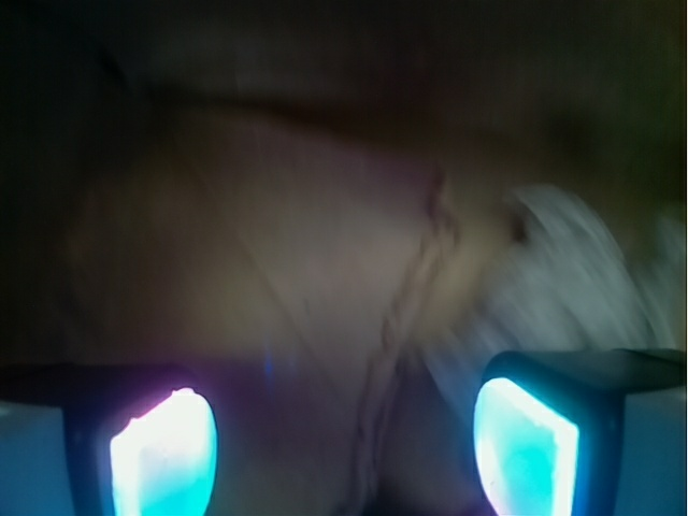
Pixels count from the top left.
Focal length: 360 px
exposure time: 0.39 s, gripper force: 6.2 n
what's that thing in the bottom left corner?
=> it looks like one of the gripper's fingers, with a brightly glowing pad on its inner side.
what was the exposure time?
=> 0.39 s
Is the point near (x=570, y=270) less than 80 mm away from where the picture was taken?
=> nope
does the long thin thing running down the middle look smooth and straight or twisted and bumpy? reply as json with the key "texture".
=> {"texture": "twisted and bumpy"}
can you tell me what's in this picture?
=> it's a dark, blurry view past two glowing gripper fingers, with a twisted strand over a brownish surface and something whitish and streaky on the right.
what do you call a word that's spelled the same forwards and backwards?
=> it's called a palindrome.
